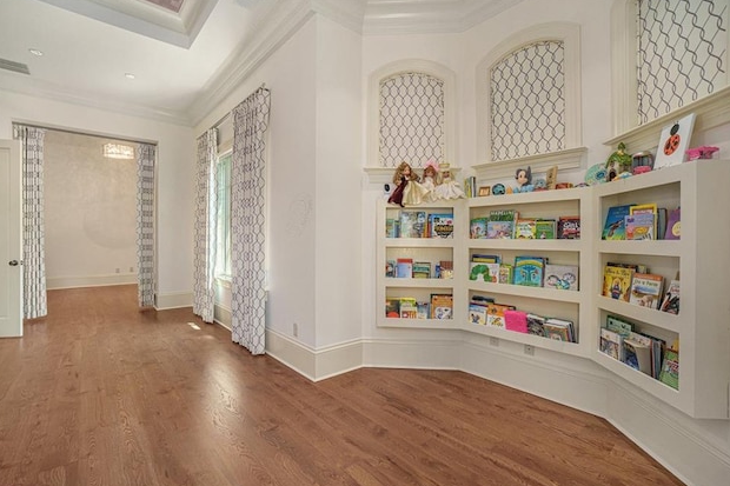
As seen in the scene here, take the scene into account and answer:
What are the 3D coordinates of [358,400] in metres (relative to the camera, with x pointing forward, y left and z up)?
(2.45, 0.05, -1.18)

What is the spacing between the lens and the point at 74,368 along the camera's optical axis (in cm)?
310

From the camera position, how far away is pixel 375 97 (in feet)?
10.3

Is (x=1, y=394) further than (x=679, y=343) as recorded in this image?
Yes

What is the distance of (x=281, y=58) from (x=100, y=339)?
3.87 metres

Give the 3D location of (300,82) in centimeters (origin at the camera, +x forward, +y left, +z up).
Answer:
(306, 59, 148)

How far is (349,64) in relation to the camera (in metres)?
3.04

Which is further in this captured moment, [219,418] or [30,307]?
[30,307]

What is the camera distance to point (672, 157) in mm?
1740

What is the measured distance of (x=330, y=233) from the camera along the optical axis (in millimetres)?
2933

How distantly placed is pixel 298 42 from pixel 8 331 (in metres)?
4.81

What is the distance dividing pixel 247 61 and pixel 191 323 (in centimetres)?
358

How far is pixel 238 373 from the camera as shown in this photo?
9.82 ft

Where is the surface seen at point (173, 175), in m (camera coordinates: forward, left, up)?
(5.74, 3.30, 1.16)

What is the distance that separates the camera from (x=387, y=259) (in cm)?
316

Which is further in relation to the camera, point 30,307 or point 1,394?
point 30,307

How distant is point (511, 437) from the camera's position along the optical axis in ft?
6.52

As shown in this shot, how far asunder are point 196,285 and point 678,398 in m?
5.59

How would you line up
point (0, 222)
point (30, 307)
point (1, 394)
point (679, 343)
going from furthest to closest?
point (30, 307) → point (0, 222) → point (1, 394) → point (679, 343)

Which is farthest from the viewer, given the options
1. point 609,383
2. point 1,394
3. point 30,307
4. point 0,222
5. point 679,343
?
point 30,307

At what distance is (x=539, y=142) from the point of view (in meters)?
2.60

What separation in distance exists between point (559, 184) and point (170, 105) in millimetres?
5728

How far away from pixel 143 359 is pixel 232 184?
2162 mm
